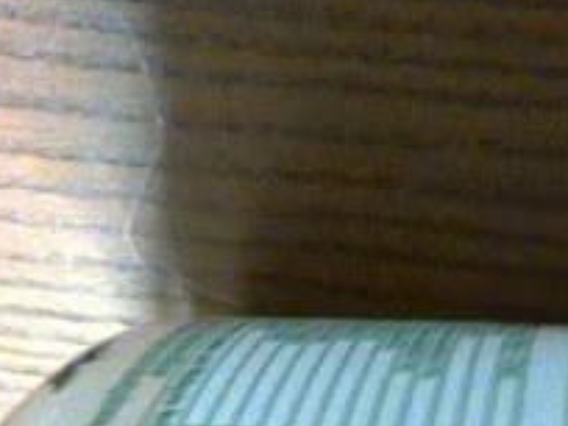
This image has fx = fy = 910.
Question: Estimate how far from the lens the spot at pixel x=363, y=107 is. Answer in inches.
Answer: Its depth is about 3.6 in.

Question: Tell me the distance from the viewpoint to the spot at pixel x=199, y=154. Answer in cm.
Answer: I'd say 10.2 cm.

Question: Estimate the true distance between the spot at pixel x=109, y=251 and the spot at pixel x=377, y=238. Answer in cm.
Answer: Straight line: 3.2 cm.

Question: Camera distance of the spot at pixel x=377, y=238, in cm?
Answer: Roughly 10.0 cm.

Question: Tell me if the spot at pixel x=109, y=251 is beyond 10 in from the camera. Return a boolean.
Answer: False

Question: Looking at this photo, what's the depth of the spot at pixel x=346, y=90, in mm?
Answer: The depth is 92 mm.

